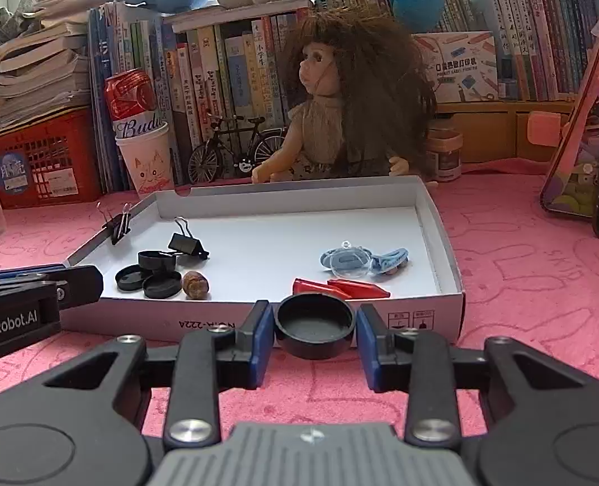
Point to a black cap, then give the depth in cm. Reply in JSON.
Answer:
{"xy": [315, 323], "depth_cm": 15.5}

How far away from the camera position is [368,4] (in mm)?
523

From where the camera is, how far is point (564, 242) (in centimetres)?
31.9

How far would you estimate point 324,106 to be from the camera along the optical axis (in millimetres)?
466

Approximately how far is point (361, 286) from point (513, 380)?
21.2cm

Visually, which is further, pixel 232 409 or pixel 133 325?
pixel 133 325

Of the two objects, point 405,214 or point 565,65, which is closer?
point 405,214

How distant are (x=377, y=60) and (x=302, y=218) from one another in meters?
0.185

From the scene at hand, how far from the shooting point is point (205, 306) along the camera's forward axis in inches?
9.50

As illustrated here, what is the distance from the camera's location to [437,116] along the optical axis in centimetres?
51.0

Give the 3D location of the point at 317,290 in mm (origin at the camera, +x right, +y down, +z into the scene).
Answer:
(13, 33, 288)

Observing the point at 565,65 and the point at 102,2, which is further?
the point at 102,2

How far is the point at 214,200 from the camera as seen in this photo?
0.459m

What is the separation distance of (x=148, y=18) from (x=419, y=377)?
2.203 feet

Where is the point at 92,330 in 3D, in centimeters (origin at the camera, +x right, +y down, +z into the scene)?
(-15.0, 6.6, 27.1)

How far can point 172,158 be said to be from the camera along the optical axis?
24.09 inches

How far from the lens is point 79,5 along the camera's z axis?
1.698 feet

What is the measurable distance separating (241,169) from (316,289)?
13.60 inches
